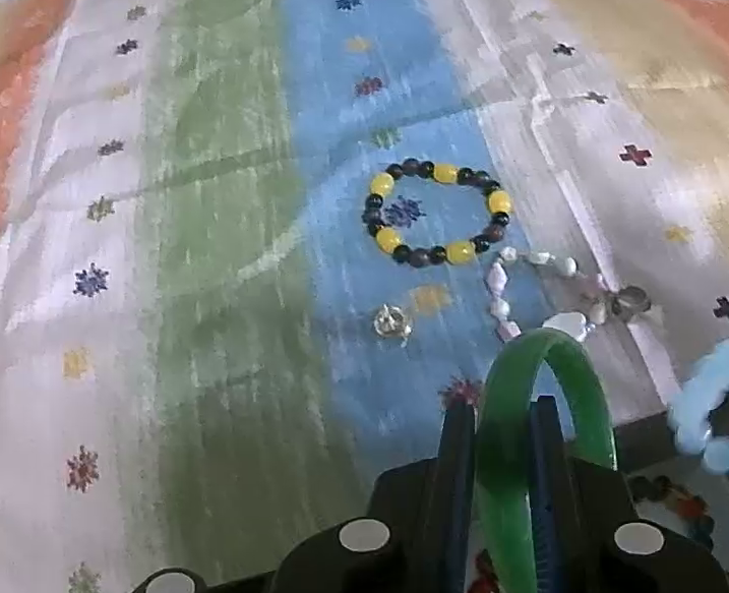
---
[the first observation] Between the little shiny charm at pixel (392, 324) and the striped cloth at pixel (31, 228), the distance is 25.4 cm.
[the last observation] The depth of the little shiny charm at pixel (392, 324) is 30.9 cm.
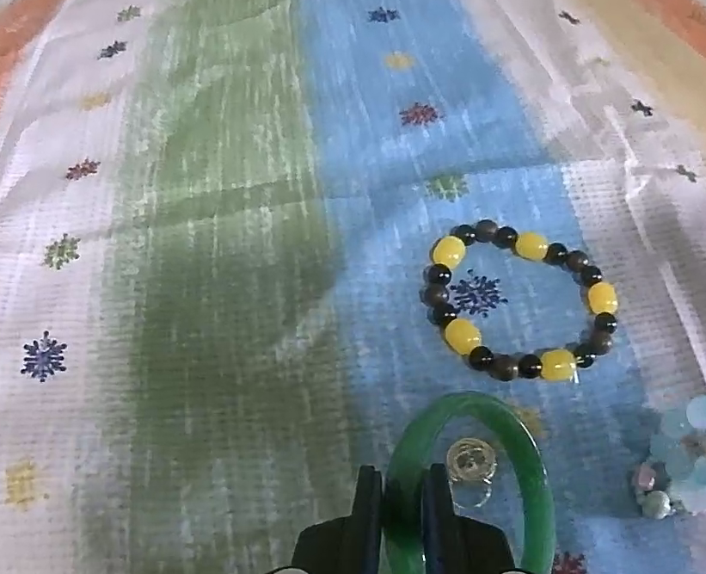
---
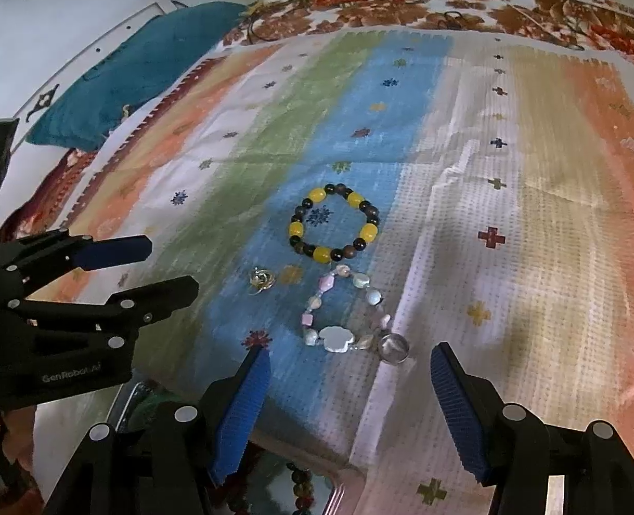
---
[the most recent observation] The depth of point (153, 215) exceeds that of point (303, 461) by 18.6 cm.
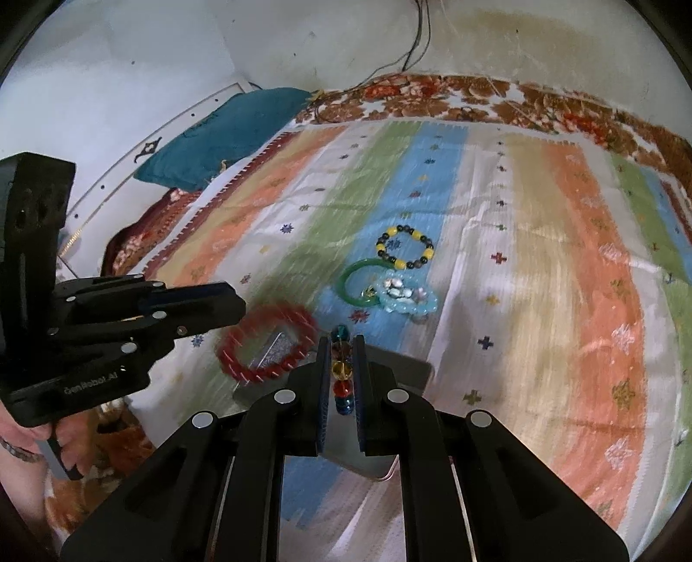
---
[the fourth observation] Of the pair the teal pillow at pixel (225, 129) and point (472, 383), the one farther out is the teal pillow at pixel (225, 129).
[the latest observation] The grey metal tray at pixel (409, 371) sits 18.0 cm from the camera.
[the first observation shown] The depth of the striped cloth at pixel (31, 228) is 37.4 cm.
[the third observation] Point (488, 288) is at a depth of 18.7 cm.
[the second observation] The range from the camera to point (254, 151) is 26.4 cm.
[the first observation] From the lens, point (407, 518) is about 8.9 cm away.
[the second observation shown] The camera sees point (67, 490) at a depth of 16.6 cm.
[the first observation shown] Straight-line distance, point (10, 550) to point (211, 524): 11.3 cm.
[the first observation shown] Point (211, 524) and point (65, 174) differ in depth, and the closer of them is point (211, 524).
